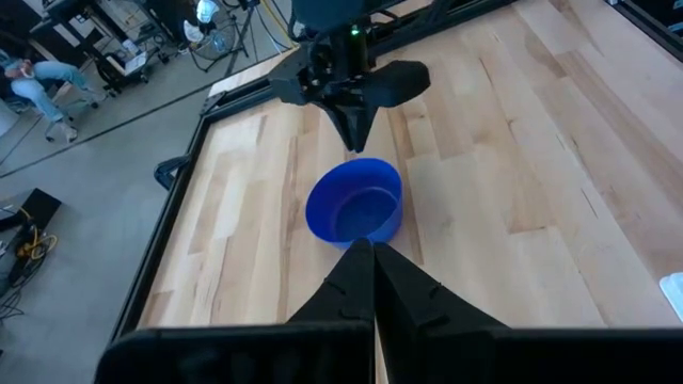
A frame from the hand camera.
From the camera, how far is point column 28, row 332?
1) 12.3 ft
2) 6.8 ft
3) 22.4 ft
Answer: 2
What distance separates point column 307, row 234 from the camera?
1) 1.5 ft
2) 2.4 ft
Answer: 1
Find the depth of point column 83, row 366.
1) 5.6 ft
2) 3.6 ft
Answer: 1
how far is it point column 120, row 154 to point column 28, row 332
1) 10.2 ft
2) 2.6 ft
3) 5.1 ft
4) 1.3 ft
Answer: 3
